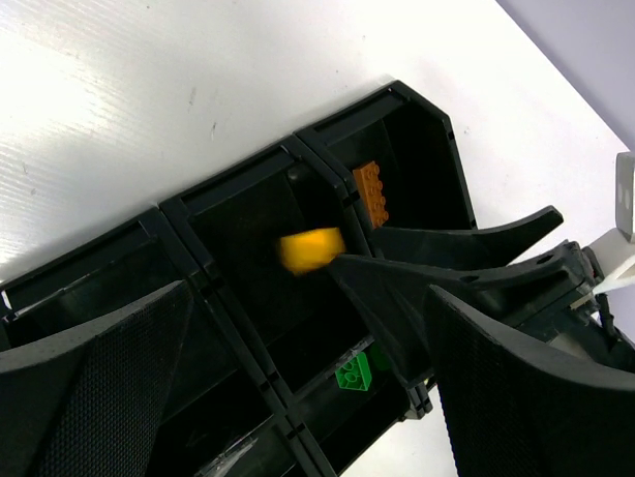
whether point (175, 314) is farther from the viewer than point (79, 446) yes
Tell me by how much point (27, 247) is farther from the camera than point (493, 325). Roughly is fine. approx. 17 cm
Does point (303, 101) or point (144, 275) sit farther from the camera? point (303, 101)
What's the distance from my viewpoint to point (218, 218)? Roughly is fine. approx. 34 cm
